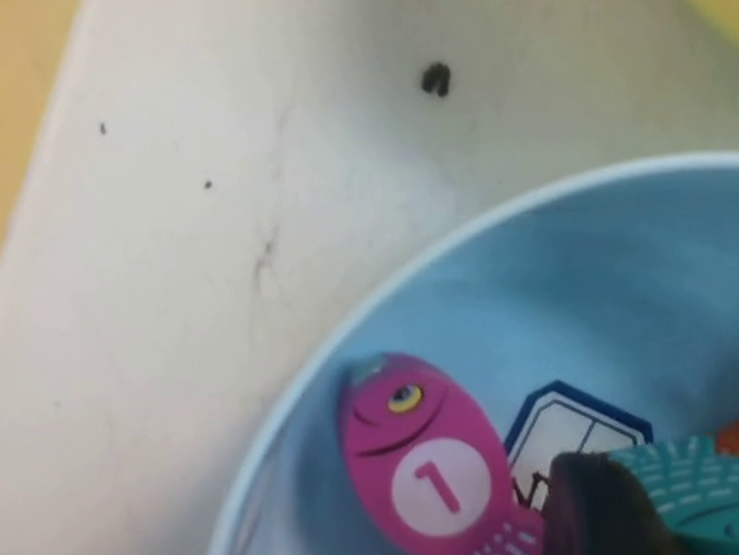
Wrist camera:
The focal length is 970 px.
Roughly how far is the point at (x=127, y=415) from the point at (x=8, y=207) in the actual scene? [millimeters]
35 mm

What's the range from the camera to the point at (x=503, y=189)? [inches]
6.0 in

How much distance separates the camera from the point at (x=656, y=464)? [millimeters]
121 mm

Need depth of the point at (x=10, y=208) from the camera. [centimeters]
14.0 cm

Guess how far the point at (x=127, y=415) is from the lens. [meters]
0.146 m

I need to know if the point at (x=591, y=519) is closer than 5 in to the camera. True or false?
true

